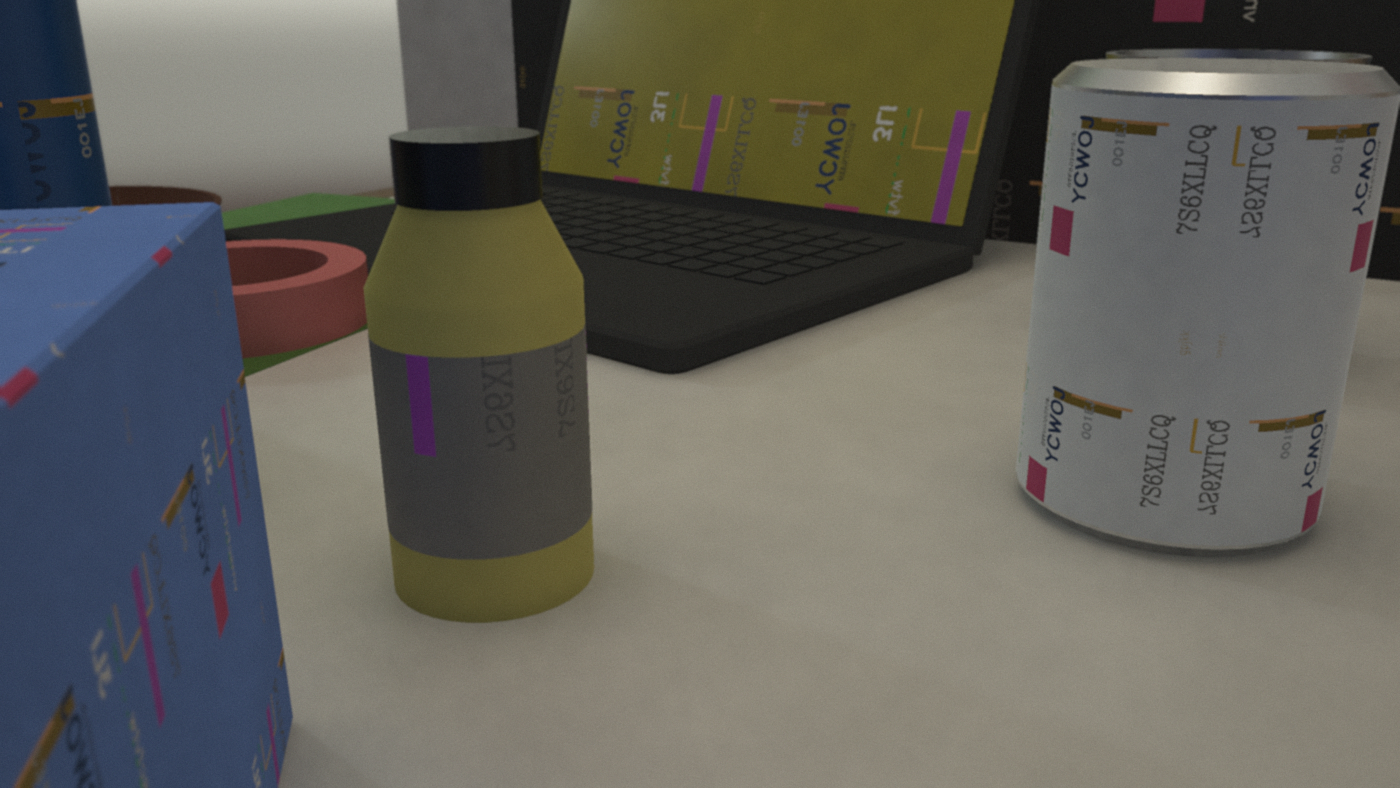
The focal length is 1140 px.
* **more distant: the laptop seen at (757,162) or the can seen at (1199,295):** the laptop
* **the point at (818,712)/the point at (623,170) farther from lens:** the point at (623,170)
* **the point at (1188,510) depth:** 0.26 meters
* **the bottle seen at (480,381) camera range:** 0.22 meters
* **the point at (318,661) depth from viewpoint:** 0.23 meters
